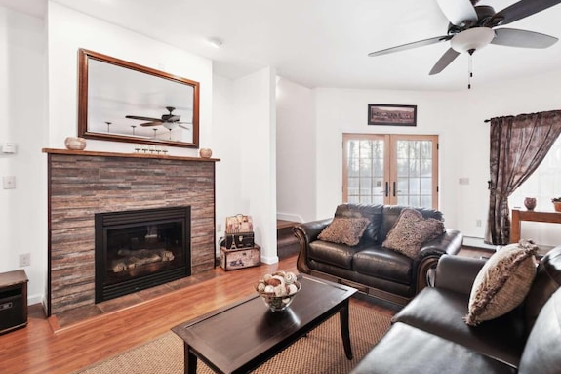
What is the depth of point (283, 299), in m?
1.57
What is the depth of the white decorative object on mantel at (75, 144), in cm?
248.0
